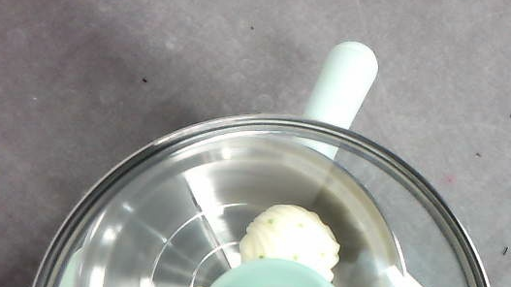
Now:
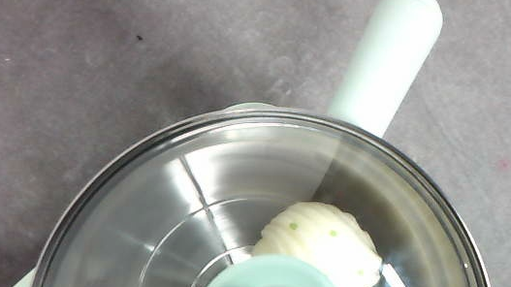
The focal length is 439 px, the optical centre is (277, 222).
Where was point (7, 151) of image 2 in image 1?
[33, 173]
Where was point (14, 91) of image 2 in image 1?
[40, 124]
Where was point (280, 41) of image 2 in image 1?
[261, 82]
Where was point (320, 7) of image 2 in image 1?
[293, 54]
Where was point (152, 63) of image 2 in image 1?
[155, 101]
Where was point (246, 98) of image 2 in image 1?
hidden
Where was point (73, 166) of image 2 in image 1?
[89, 185]
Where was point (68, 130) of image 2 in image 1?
[85, 155]
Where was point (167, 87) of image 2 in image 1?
[167, 120]
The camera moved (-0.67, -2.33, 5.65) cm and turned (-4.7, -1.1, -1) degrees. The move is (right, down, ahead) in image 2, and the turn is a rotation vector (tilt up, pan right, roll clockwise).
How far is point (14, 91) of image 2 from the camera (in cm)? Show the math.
In image 1: (40, 124)
Lens distortion: small
Without the rotation = (40, 124) rotated by (4.7, 1.1, 1) degrees = (48, 82)
Parallax in x = 48 - 14 = 34 px
Pixels from centre = 48 - 277 = -229 px
Depth = (focal length × move right - pixels from centre × move ahead) / parallax = (439 × (-0.67) - (-229) × 5.65) / 34 = (-294.13 - (-1293.85)) / 34 = 999.72 / 34 = 29.4 cm
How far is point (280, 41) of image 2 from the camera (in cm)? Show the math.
In image 1: (261, 82)
Lens distortion: small
Without the rotation = (261, 82) rotated by (4.7, 1.1, 1) degrees = (272, 41)
Parallax in x = 272 - 280 = -8 px, too small to triangulate
Estimated depth ≈ 31.3 cm
